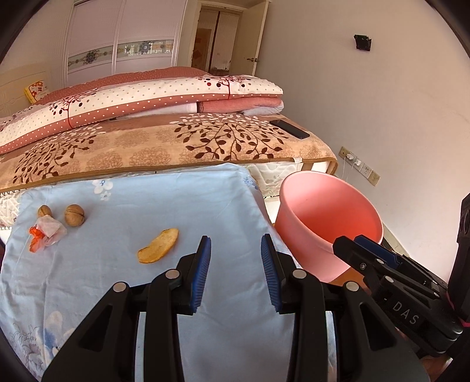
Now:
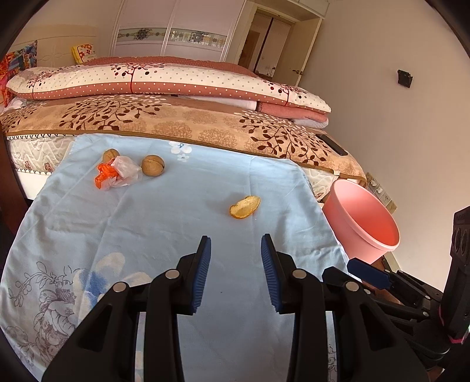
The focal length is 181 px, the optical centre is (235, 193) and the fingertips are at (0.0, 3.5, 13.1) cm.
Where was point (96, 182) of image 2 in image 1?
[31, 247]
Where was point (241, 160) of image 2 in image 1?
[165, 182]
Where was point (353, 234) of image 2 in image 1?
[312, 244]
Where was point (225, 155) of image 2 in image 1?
[147, 180]
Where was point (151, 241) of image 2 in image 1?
[77, 298]
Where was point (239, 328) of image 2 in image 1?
out of view
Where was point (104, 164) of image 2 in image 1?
[32, 228]
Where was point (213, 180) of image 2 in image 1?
[132, 216]
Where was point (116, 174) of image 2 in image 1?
[43, 235]
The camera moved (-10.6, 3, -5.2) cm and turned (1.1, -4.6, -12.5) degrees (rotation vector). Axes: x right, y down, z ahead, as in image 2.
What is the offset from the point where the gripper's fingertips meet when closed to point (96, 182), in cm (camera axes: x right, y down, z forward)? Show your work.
Match in image 1: (31, 247)
Lens distortion: too large to triangulate
Estimated depth ≈ 18.7 cm
Right of the camera ≈ -18.3 cm
Down from the camera ≈ -1.5 cm
From the fingertips = (right, down, depth) − fingertips = (-18.3, -1.5, 18.7) − (0.0, 3.5, 13.1) = (-18.3, -5.0, 5.6) cm
Would the fingertips close on that exact spot? no
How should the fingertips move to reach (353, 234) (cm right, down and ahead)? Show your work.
Match in image 1: (312, 244)
Lens distortion: too large to triangulate
Estimated depth ≈ 27.6 cm
Right of the camera ≈ 21.6 cm
Down from the camera ≈ 7.4 cm
From the fingertips = (right, down, depth) − fingertips = (21.6, 7.4, 27.6) − (0.0, 3.5, 13.1) = (21.6, 3.9, 14.5) cm
Would the fingertips close on that exact spot? no
